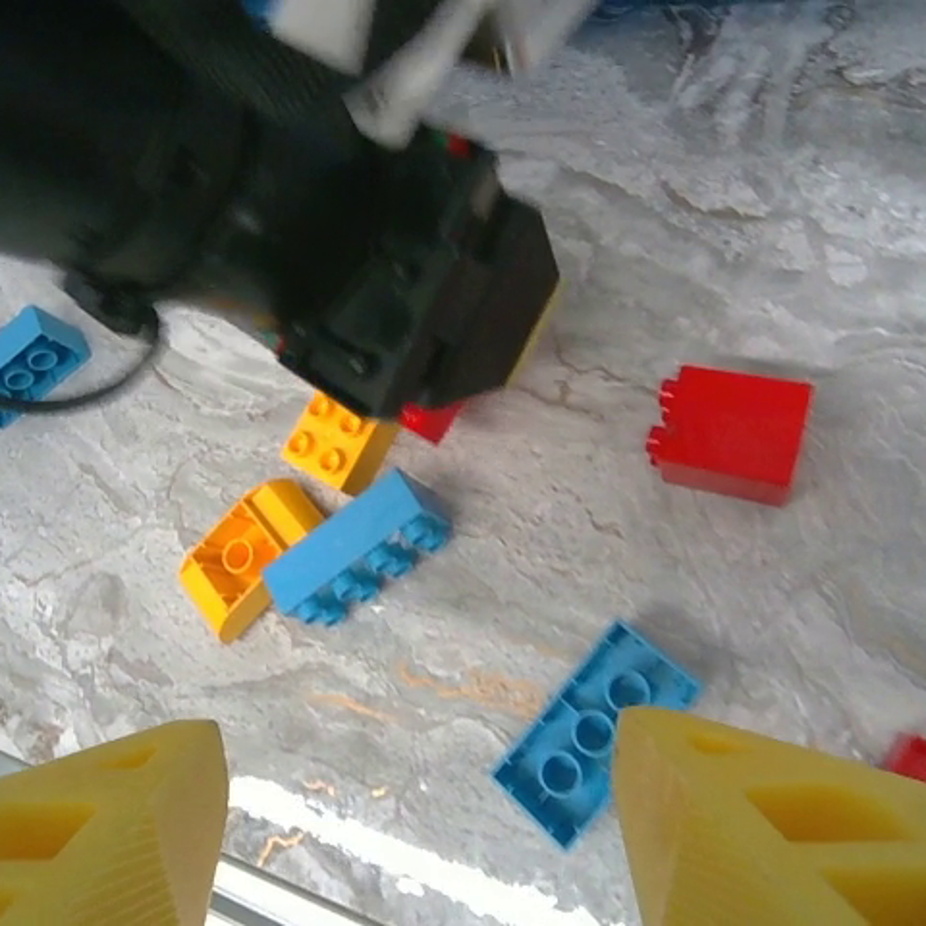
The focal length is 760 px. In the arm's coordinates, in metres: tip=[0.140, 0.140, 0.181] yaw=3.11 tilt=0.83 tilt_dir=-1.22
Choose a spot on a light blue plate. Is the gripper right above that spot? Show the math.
Light blue plate: pixel (599, 730)
Going straight down, the gripper lands at: (606, 719)
Gap right in the picture ≈ -0.003 m
Gap up in the picture ≈ -0.003 m
Picture right, in the arm's axes = (cos(yaw), sin(yaw)) = (cos(3.11), sin(3.11)) = (-1.000, 0.032)
Picture up, in the arm's axes = (-sin(yaw), cos(yaw)) = (-0.032, -1.000)
Move = gap right * picture right + gap up * picture up = -0.003 * (-1.000, 0.032) + (-0.003) * (-0.032, -1.000) = (0.003, 0.003) m
Target = tip + move = (0.140, 0.140) + (0.003, 0.003) = (0.143, 0.143) m
Length of the move = sqrt(0.003^2 + 0.003^2) = 0.004 m
Lined up (within 0.02 m)? 0.004 < 0.02, so yes
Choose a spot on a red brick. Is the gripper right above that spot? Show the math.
Red brick: pixel (734, 435)
Going straight down, the gripper lands at: (606, 719)
Gap right in the picture ≈ 0.047 m
Gap up in the picture ≈ 0.080 m
Picture right, in the arm's axes = (cos(yaw), sin(yaw)) = (cos(3.11), sin(3.11)) = (-1.000, 0.032)
Picture up, in the arm's axes = (-sin(yaw), cos(yaw)) = (-0.032, -1.000)
Move = gap right * picture right + gap up * picture up = 0.047 * (-1.000, 0.032) + 0.080 * (-0.032, -1.000) = (-0.050, -0.078) m
Target = tip + move = (0.140, 0.140) + (-0.050, -0.078) = (0.090, 0.062) m
Length of the move = sqrt((-0.050)^2 + (-0.078)^2) = 0.093 m
Lined up (within 0.02 m)? 0.093 >= 0.02, so no
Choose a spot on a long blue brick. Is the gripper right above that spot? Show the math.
Long blue brick: pixel (354, 546)
Going straight down, the gripper lands at: (606, 719)
Gap right in the picture ≈ -0.078 m
Gap up in the picture ≈ 0.058 m
Picture right, in the arm's axes = (cos(yaw), sin(yaw)) = (cos(3.11), sin(3.11)) = (-1.000, 0.032)
Picture up, in the arm's axes = (-sin(yaw), cos(yaw)) = (-0.032, -1.000)
Move = gap right * picture right + gap up * picture up = -0.078 * (-1.000, 0.032) + 0.058 * (-0.032, -1.000) = (0.076, -0.060) m
Target = tip + move = (0.140, 0.140) + (0.076, -0.060) = (0.216, 0.080) m
Length of the move = sqrt(0.076^2 + (-0.060)^2) = 0.097 m
Lined up (within 0.02 m)? 0.097 >= 0.02, so no
